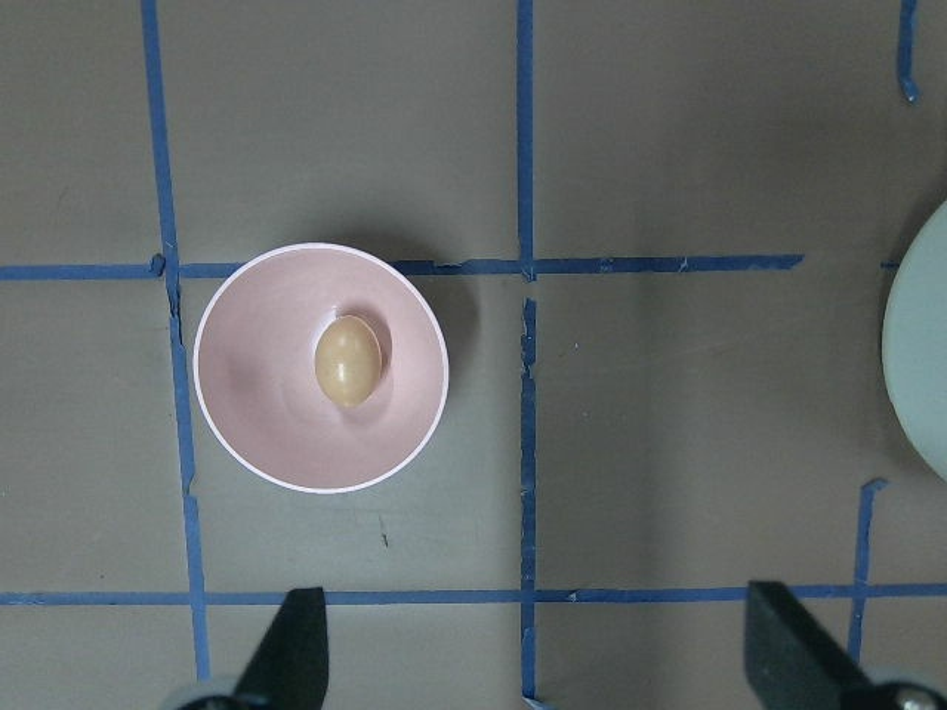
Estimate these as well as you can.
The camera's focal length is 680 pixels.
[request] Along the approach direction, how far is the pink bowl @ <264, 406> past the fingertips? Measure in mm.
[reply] 289 mm.
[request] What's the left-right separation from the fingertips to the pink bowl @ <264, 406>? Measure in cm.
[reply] 15 cm to the left.
